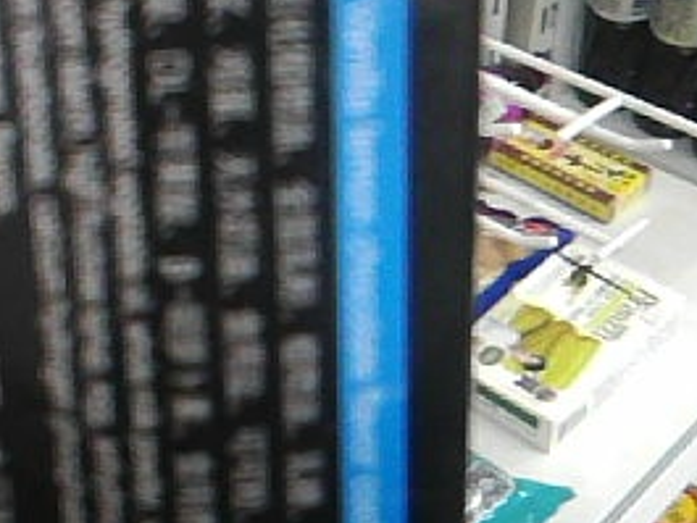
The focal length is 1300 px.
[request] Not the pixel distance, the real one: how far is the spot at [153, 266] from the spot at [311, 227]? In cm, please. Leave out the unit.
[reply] 0.9
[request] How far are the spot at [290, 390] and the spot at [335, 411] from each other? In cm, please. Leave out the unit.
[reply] 0.3
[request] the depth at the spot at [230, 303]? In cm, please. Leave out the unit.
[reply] 7.3
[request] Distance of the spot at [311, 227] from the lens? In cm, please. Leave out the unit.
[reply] 7.3
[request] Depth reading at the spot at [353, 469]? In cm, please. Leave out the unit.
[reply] 7.7
